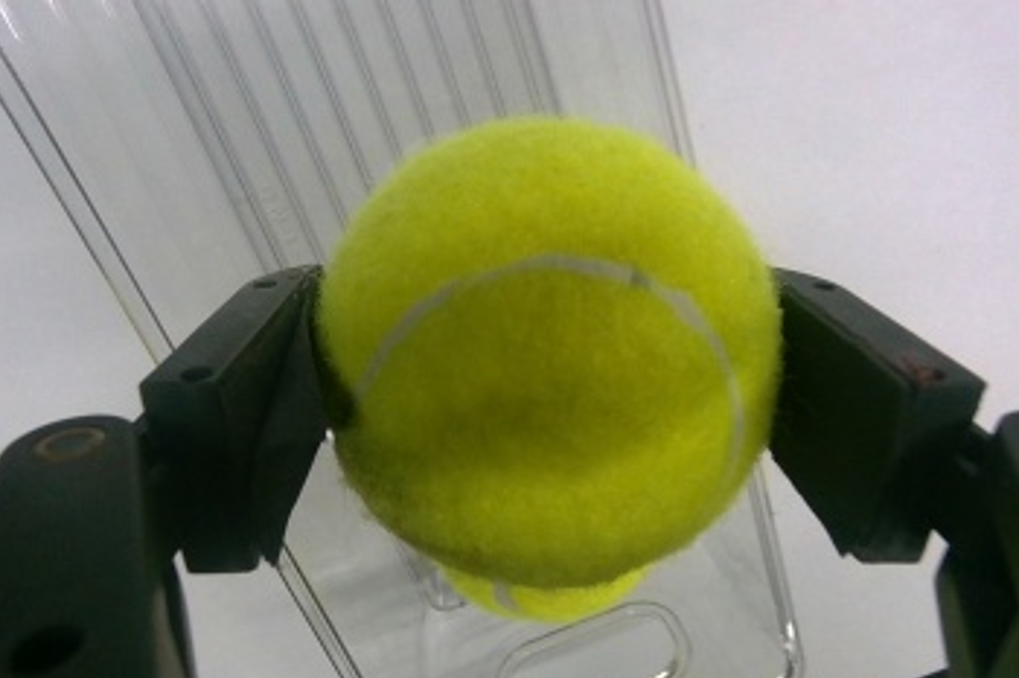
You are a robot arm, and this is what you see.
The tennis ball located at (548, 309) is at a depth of 0.08 m.
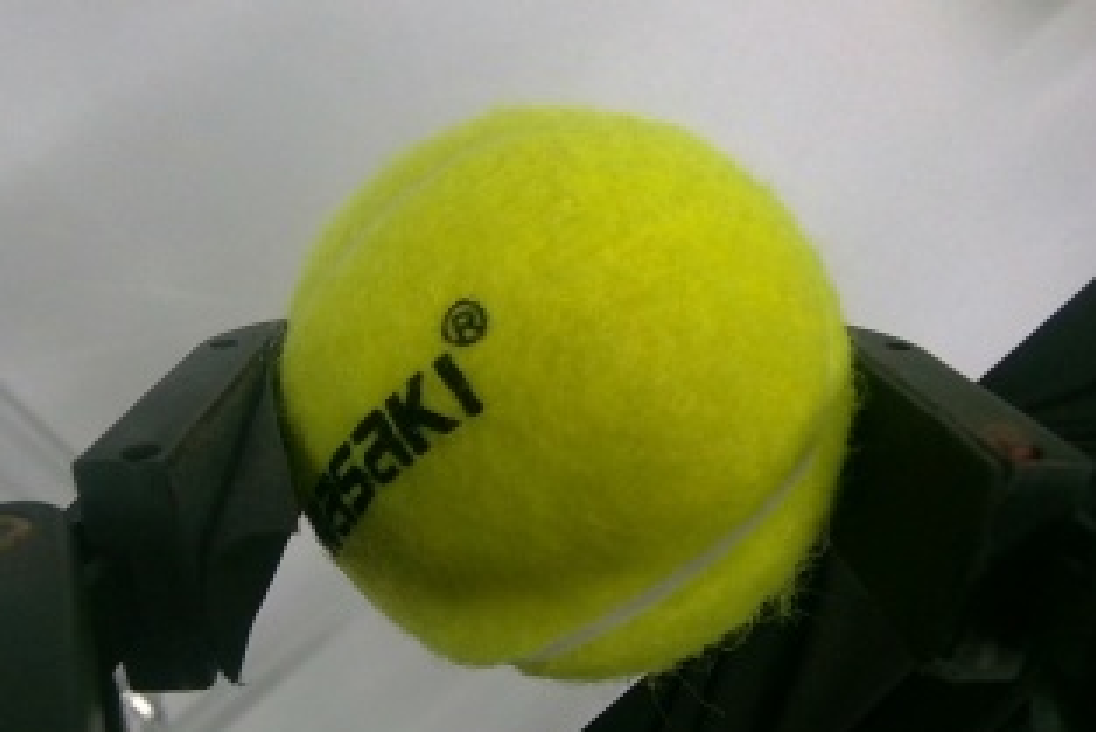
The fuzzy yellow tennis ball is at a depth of 0.08 m.
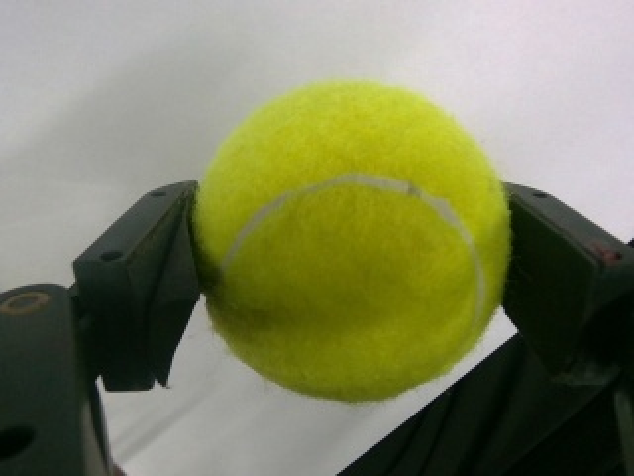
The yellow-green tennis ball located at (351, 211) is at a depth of 0.08 m.
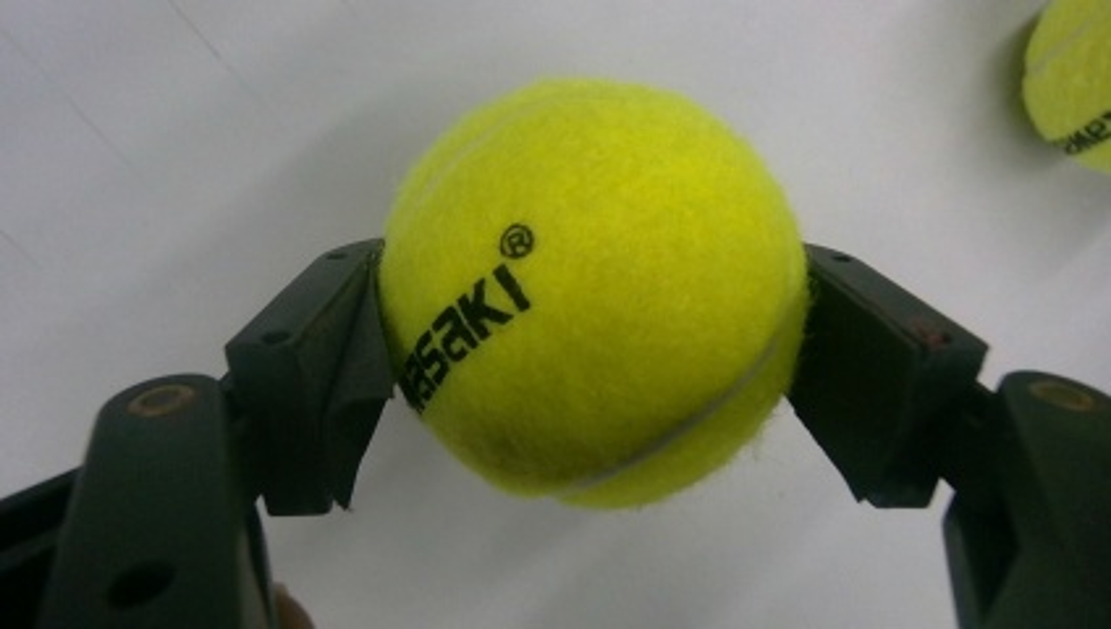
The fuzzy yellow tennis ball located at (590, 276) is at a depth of 0.07 m.
